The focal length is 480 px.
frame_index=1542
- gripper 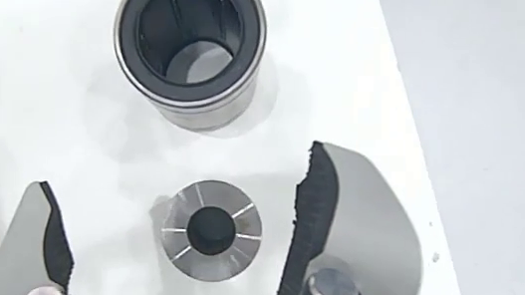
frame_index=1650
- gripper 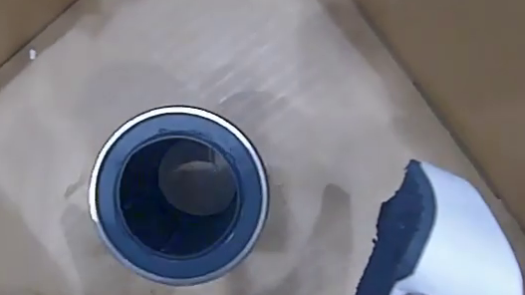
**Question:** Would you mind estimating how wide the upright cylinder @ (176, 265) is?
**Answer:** 5.1 cm

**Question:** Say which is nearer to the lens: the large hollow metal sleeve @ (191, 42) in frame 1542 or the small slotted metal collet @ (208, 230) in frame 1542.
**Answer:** the small slotted metal collet

